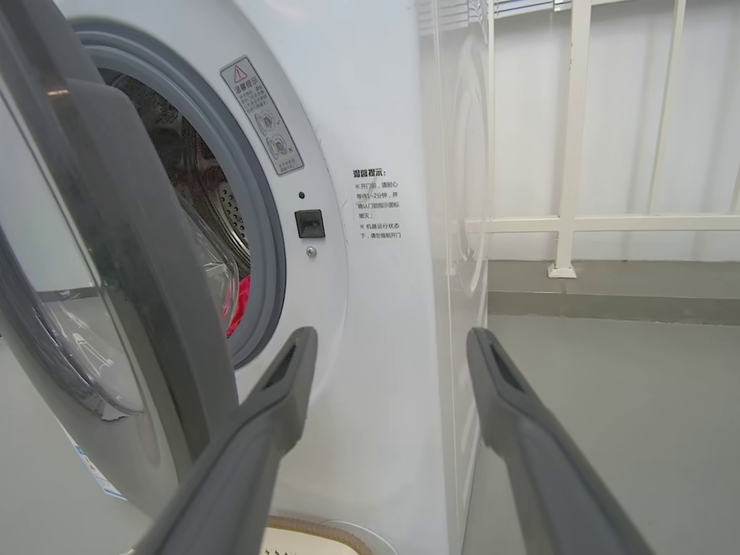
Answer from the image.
<question>I'm trying to tell which is farther from the camera, the washing machine at (364,116) or pixel (628,348).</question>
<answer>Pixel (628,348)</answer>
<question>Find the distance between pixel (349,130) and the camera. [mm]</question>
<answer>251 millimeters</answer>
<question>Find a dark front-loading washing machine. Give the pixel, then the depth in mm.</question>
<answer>No dark front-loading washing machine in view</answer>
